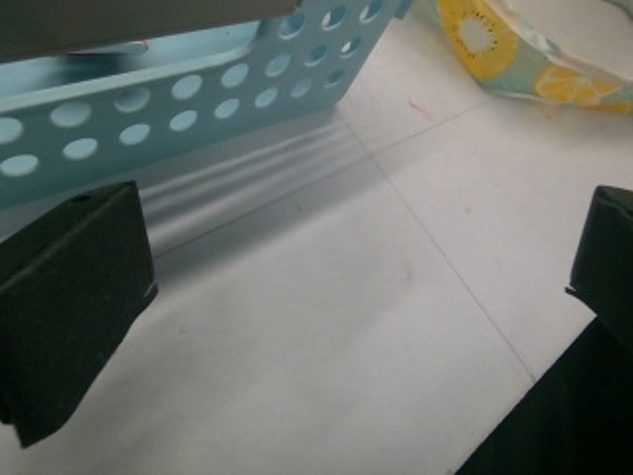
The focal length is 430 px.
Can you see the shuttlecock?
no

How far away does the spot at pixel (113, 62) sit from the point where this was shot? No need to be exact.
Close to 6 in.

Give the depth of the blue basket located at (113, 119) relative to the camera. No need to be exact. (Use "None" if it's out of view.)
About 5 in from the camera.

